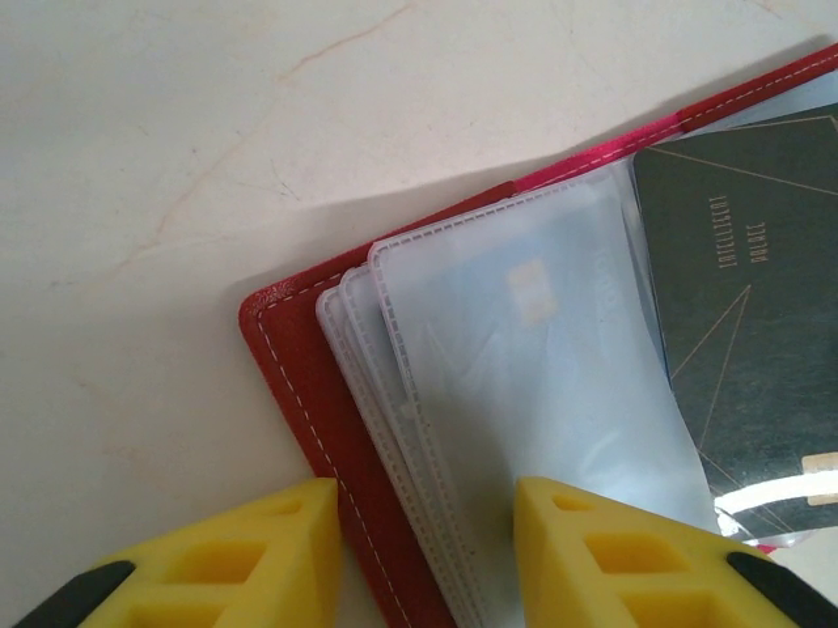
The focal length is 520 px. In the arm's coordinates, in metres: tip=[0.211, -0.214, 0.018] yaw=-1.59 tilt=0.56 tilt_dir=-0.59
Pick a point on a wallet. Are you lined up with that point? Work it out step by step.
Wallet: pixel (278, 317)
Spot straight below the gripper: (428, 504)
Error right in the picture ≈ -0.026 m
Error up in the picture ≈ 0.035 m
Picture right, in the arm's axes = (cos(yaw), sin(yaw)) = (cos(-1.59), sin(-1.59)) = (-0.019, -1.000)
Picture up, in the arm's axes = (-sin(yaw), cos(yaw)) = (1.000, -0.019)
Move = error right · picture right + error up · picture up = -0.026 · (-0.019, -1.000) + 0.035 · (1.000, -0.019) = (0.035, 0.025) m
New position = tip + move = (0.211, -0.214) + (0.035, 0.025) = (0.246, -0.189) m
Length of the move = √(0.035² + 0.025²) = 0.043 m
Lined up (within 0.02 m)? 0.043 ≥ 0.02, so no
